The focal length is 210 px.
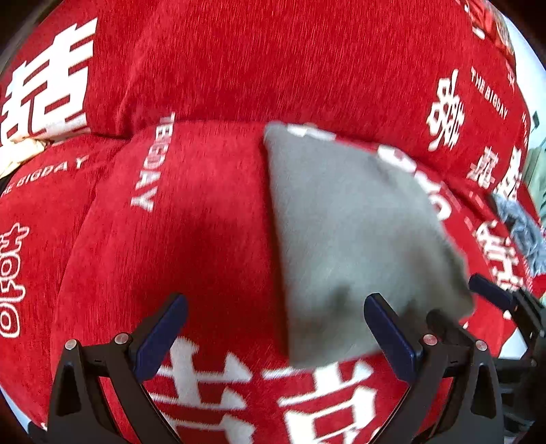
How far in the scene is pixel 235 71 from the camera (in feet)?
0.77

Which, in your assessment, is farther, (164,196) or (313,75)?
(313,75)

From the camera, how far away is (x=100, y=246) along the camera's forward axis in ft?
0.54

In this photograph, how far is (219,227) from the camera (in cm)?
19.9

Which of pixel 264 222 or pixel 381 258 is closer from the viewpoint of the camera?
pixel 381 258

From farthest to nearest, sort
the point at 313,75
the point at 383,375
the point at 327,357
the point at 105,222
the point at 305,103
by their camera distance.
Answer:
the point at 305,103
the point at 313,75
the point at 105,222
the point at 383,375
the point at 327,357

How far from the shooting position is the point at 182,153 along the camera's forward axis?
10.27 inches

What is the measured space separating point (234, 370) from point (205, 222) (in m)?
0.14

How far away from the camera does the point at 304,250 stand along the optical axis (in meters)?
0.15

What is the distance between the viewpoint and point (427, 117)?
0.30 meters

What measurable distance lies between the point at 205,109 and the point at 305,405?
0.39 metres

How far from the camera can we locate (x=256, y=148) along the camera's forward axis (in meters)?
0.29

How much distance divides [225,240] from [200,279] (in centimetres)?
4.4

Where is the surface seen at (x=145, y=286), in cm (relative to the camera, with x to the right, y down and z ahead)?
(-11.1, 4.6, 15.2)

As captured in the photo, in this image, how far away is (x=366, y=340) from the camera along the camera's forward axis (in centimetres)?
12.5

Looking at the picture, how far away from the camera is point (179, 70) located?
0.712 ft

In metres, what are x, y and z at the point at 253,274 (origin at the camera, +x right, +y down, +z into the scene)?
(-0.018, 0.035, 0.177)

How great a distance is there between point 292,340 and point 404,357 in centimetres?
7.9

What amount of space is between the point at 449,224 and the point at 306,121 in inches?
12.70

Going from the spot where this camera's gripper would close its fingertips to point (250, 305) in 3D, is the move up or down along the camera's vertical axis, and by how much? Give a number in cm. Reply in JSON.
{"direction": "down", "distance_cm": 2.3}

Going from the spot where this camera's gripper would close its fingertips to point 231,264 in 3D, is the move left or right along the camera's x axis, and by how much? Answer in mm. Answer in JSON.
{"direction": "left", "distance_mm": 37}

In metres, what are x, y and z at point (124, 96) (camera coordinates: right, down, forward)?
(-0.248, -0.225, 0.224)

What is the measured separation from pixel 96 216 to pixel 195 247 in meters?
0.15

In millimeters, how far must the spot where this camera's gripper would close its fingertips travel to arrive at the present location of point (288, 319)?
26

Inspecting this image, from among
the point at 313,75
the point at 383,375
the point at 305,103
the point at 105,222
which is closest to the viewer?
the point at 383,375

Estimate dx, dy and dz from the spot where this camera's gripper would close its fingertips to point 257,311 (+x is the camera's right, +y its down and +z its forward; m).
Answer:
(-0.014, 0.028, 0.029)
